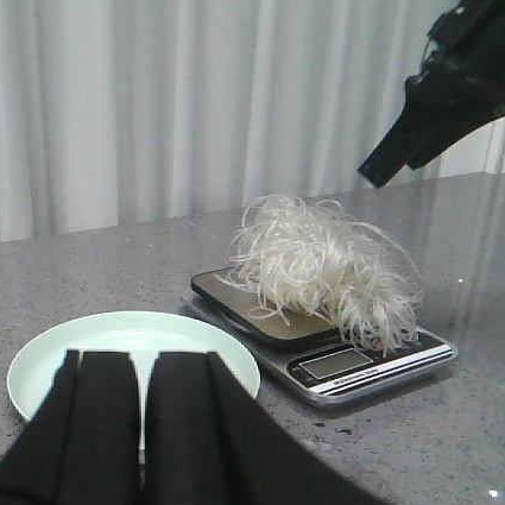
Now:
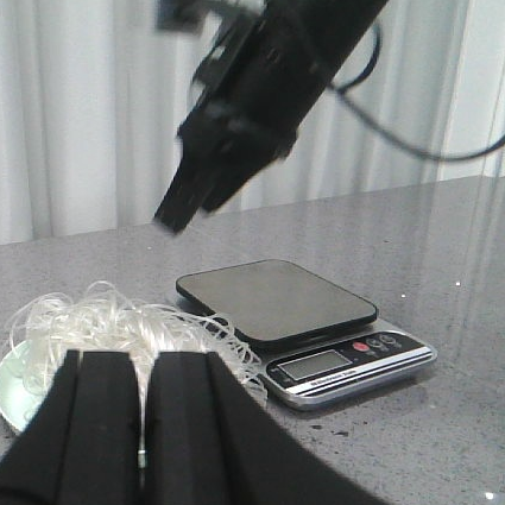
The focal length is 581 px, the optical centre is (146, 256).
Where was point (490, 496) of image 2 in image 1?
[494, 493]
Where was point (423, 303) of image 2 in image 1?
[426, 300]
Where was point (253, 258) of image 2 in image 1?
hidden
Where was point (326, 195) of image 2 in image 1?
[328, 191]
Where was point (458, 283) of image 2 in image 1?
[460, 280]
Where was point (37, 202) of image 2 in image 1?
[38, 200]
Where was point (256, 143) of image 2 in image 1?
moved
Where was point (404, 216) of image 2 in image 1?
[406, 213]
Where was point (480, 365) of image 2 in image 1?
[483, 362]
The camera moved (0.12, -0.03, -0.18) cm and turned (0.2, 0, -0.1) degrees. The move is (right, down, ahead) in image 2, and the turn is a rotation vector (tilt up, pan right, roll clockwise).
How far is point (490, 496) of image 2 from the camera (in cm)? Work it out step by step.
Match in image 1: (494, 493)
Lens distortion: small
Corrected for the turn = (494, 493) rotated by (-0.2, 0, 0.1) degrees = (494, 496)
Shift in x = 494 - 490 = 4 px, too small to triangulate
Depth by eye ≈ 34.5 cm
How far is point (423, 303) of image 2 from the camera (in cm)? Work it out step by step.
Match in image 1: (426, 300)
Lens distortion: small
Corrected for the turn = (426, 300) rotated by (-0.2, 0, 0.1) degrees = (426, 303)
Shift in x = 426 - 423 = 3 px, too small to triangulate
Depth by eye ≈ 59.6 cm
